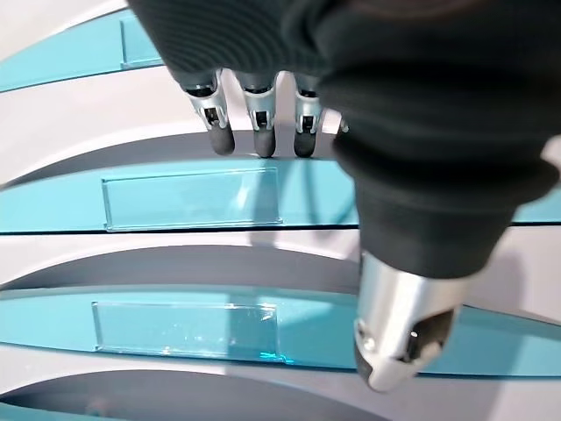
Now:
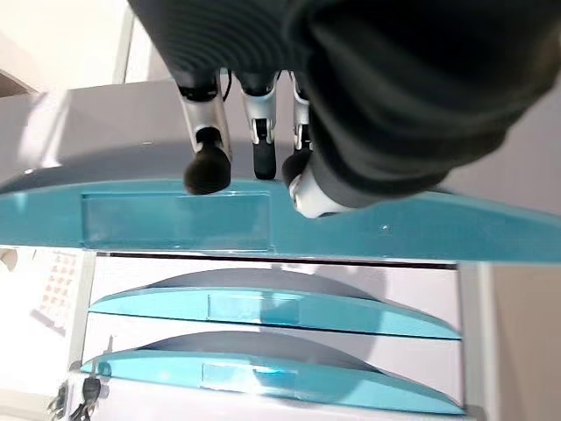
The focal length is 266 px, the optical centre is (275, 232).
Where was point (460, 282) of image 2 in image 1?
out of view
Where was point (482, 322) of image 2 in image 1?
out of view
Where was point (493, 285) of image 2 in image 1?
out of view
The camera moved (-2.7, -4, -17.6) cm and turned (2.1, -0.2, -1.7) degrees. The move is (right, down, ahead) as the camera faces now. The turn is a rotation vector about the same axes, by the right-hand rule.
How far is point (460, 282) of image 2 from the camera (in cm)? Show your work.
Same point in image 1: out of view, so can't triangulate
Estimated depth ≈ 27.1 cm
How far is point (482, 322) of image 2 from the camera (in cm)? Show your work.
Same point in image 1: out of view, so can't triangulate
Estimated depth ≈ 26.3 cm
